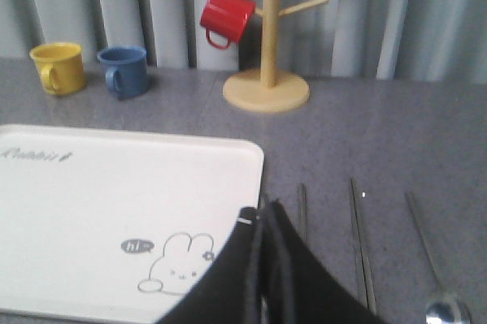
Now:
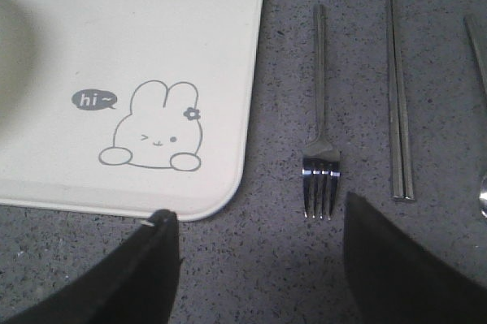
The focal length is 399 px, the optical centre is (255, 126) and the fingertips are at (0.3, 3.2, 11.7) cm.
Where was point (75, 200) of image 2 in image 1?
[118, 317]
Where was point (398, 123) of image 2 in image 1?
[362, 264]
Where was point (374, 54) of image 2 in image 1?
[341, 216]
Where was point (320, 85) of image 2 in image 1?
[303, 237]
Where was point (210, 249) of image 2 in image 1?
out of view
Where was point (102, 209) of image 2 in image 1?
out of view
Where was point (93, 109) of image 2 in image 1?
[136, 252]
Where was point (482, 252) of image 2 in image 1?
out of view
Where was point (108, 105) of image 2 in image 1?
[147, 250]
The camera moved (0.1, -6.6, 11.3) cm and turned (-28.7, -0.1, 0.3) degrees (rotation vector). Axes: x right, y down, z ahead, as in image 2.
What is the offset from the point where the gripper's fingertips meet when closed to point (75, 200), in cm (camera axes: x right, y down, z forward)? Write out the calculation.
Same point in image 1: (118, 317)
Lens distortion: small
With the camera's turn undone = (118, 317) rotated by (28.7, 0.1, -0.3) degrees = (132, 105)
Parallax in y = 105 - 200 = -95 px
Pixels from centre = 105 - 126 = -21 px
Depth = (focal length * move down - pixels from centre * move ahead) / parallax = (399 * (-6.6) - (-21) * 11.3) / (-95) = (-2633.4 - (-237.3)) / (-95) = -2396.1 / (-95) = 25.2 cm
Right of the camera = (x - centre x) * depth / focal length = (75 - 255) * 25.2 / 399 = -11.4 cm
Down from the camera = (y - centre y) * depth / focal length = (200 - 126) * 25.2 / 399 = 4.7 cm
From the fingertips = (right, down, depth) - fingertips = (-11.4, 4.7, 25.2) - (0.3, 3.2, 11.7) = (-11.7, 1.5, 13.5) cm
Would the fingertips close on that exact spot? no
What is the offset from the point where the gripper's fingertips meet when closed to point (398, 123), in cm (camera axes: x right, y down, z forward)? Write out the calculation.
Same point in image 1: (362, 264)
Lens distortion: small
With the camera's turn undone = (362, 264) rotated by (28.7, 0.1, -0.3) degrees = (359, 58)
Parallax in y = 58 - 123 = -65 px
Pixels from centre = 58 - 126 = -68 px
Depth = (focal length * move down - pixels from centre * move ahead) / parallax = (399 * (-6.6) - (-68) * 11.3) / (-65) = (-2633.4 - (-768.4)) / (-65) = -1865 / (-65) = 28.7 cm
Right of the camera = (x - centre x) * depth / focal length = (398 - 255) * 28.7 / 399 = 10.3 cm
Down from the camera = (y - centre y) * depth / focal length = (123 - 126) * 28.7 / 399 = -0.2 cm
From the fingertips = (right, down, depth) - fingertips = (10.3, -0.2, 28.7) - (0.3, 3.2, 11.7) = (10.0, -3.4, 17.0) cm
Would the fingertips close on that exact spot? no
